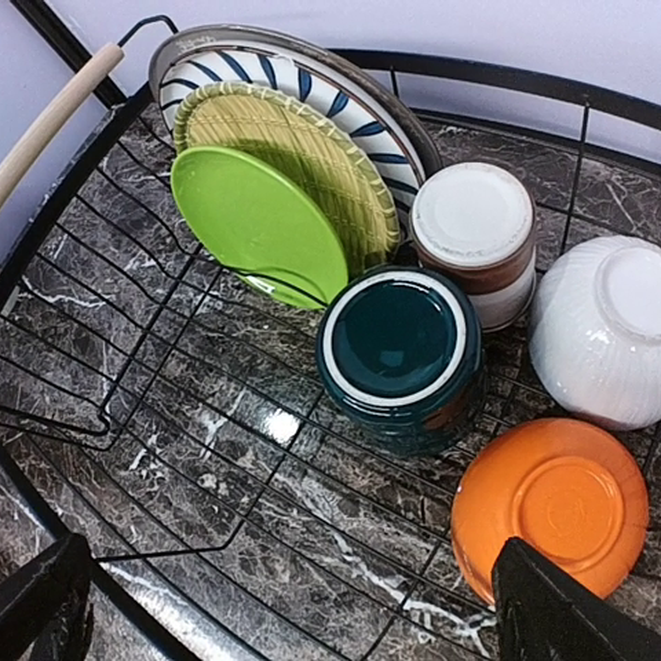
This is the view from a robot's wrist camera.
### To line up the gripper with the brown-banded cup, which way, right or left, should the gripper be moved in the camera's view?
Right.

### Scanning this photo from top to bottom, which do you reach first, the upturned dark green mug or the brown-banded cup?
The brown-banded cup.

